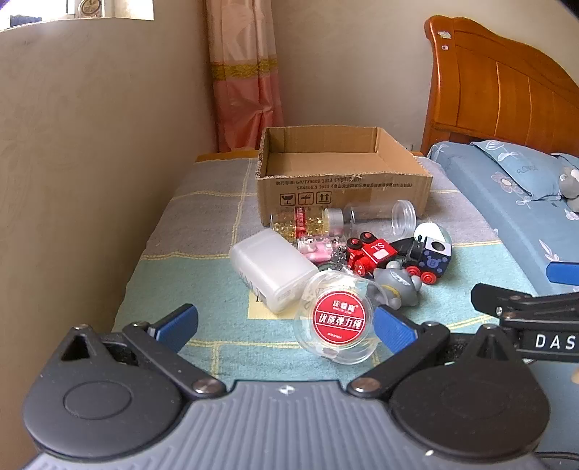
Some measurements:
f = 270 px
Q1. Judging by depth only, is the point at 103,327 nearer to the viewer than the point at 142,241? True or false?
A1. True.

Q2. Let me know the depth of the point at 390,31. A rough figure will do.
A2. Roughly 844 millimetres.

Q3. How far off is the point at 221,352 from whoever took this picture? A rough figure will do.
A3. That's 238 millimetres.

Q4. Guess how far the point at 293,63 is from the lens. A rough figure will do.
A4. Around 971 millimetres.

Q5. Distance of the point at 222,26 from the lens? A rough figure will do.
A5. Close to 613 millimetres.

